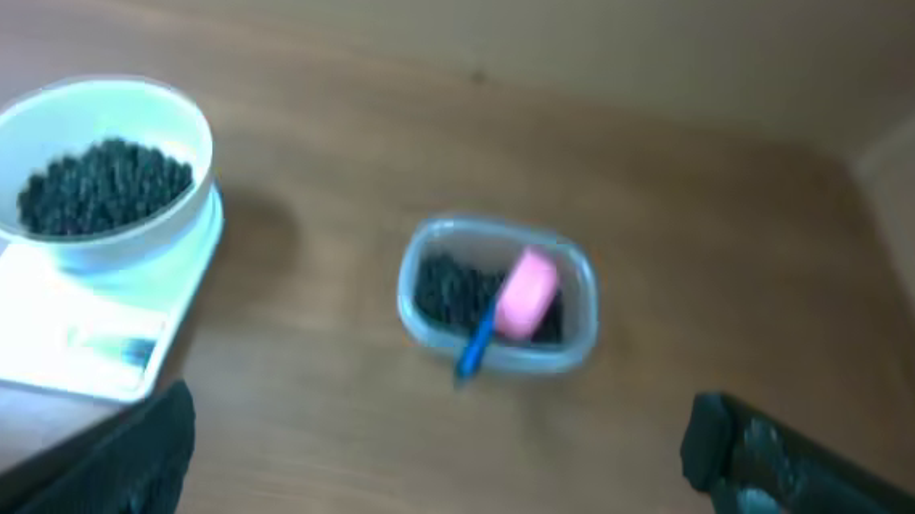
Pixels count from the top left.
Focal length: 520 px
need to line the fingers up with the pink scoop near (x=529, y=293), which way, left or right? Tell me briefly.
With respect to the fingers, the pink scoop near (x=529, y=293) is located on the right.

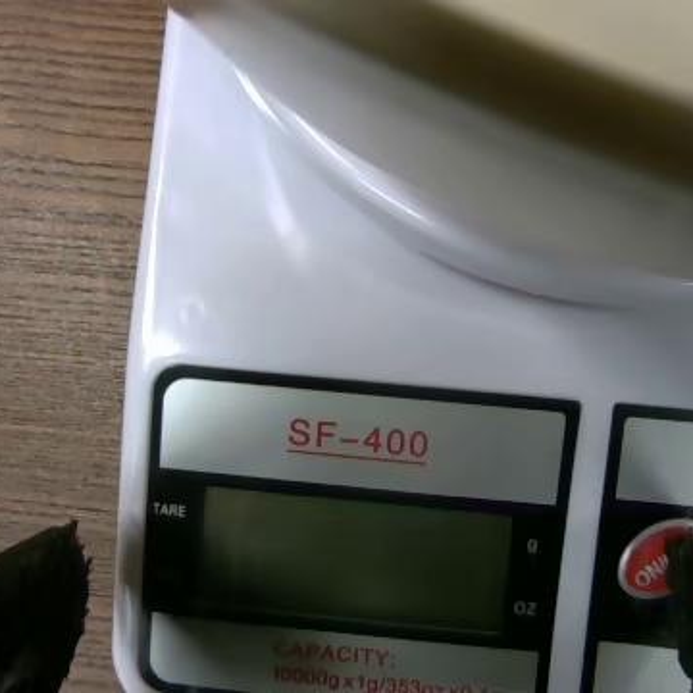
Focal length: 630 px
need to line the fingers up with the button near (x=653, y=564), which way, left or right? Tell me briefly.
With respect to the fingers, the button near (x=653, y=564) is located on the right.

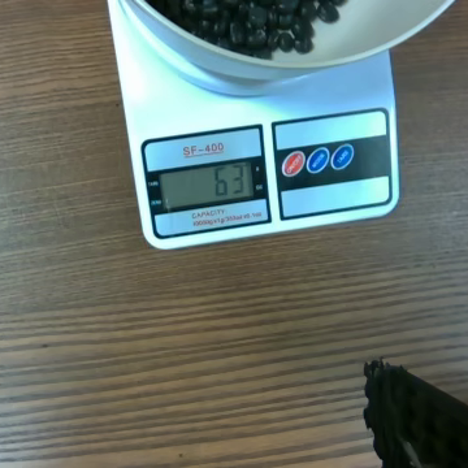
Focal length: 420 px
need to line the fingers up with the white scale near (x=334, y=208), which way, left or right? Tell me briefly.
With respect to the fingers, the white scale near (x=334, y=208) is located on the right.

